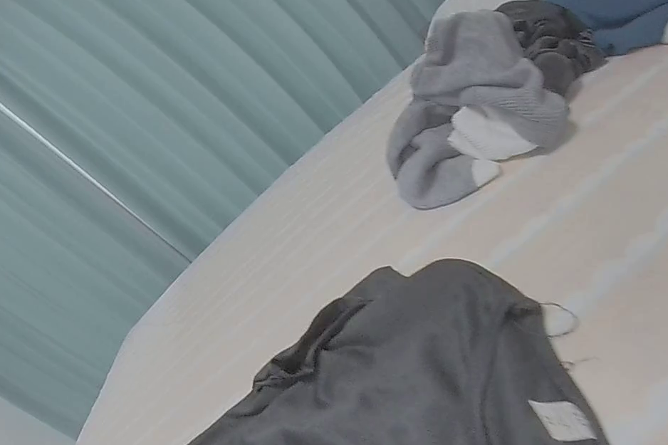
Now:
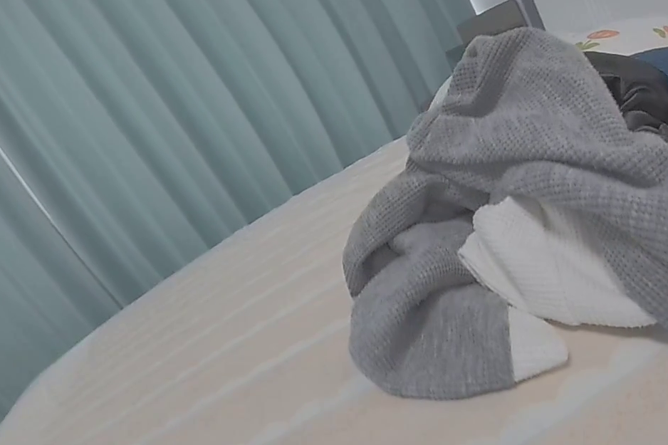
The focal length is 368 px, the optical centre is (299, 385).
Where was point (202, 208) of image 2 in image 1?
[243, 160]
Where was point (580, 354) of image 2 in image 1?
[507, 170]
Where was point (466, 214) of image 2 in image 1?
[449, 119]
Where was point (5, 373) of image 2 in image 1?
[92, 343]
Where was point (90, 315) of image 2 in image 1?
[163, 271]
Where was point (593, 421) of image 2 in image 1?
[510, 190]
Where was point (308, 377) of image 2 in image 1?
[380, 220]
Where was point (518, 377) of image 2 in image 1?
[478, 185]
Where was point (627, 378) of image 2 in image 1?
[526, 172]
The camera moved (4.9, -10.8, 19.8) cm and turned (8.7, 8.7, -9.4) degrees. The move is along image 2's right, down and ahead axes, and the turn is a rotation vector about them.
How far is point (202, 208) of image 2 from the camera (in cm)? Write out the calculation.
In image 1: (243, 160)
Lens distortion: too large to triangulate
Depth: about 121.1 cm
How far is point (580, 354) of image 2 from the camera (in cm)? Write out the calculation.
In image 1: (507, 170)
Lens distortion: too large to triangulate
Depth: about 13.5 cm
